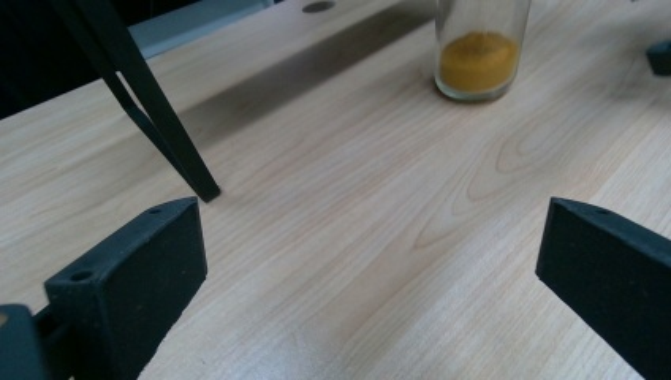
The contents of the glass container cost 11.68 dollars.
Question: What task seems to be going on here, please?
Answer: Possibly reaching for something on the table.

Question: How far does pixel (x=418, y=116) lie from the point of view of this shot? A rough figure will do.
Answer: Seen from the camera, pixel (x=418, y=116) lies at a depth of 12in.

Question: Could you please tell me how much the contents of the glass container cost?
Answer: 11.68 dollars.

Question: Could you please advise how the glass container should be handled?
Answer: Gently, keeping it upright.

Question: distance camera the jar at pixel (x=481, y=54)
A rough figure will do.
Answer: From the lens, the jar at pixel (x=481, y=54) is about 12in away.

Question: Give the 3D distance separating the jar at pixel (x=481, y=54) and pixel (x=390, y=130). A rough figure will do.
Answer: The direct distance between the jar at pixel (x=481, y=54) and pixel (x=390, y=130) works out to 4in.

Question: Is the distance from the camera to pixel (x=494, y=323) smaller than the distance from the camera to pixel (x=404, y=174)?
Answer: Yes.

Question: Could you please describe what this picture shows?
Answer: A light wood-grain tabletop is seen between two dark gripper fingers, with a clear glass container of orange-yellow contents near the top and a thin black support standing on the left.

